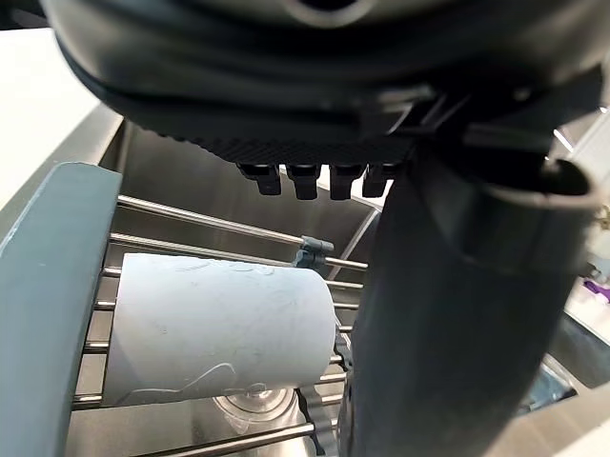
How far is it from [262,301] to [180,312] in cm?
3.8

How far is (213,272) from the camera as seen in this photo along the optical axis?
14.5 cm

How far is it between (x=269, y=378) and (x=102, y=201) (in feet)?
0.422

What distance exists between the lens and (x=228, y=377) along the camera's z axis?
0.132 m

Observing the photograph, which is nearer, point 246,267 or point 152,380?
point 152,380

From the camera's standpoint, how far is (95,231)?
13.6 centimetres

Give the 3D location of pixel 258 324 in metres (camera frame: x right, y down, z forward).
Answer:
(-0.029, 0.040, 0.140)

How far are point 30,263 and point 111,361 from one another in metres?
0.048

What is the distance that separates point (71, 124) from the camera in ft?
0.750

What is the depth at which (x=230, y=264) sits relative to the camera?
0.518 feet

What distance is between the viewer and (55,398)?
0.257ft

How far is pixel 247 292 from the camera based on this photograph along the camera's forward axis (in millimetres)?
145

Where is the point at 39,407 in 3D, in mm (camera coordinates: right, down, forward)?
(-75, 44, 75)

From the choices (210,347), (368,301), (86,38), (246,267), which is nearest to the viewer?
(86,38)

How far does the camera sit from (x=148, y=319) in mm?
119

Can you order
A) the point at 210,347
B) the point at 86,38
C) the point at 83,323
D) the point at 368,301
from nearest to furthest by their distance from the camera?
1. the point at 86,38
2. the point at 368,301
3. the point at 83,323
4. the point at 210,347

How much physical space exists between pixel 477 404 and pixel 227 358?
107 millimetres

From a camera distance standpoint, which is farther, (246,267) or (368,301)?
(246,267)

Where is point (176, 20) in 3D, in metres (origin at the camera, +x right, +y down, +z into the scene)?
(-0.021, -0.033, 0.042)

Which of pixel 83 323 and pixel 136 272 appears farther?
pixel 136 272

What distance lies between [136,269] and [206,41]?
120 millimetres

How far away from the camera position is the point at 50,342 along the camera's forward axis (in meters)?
0.089

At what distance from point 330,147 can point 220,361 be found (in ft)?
0.363
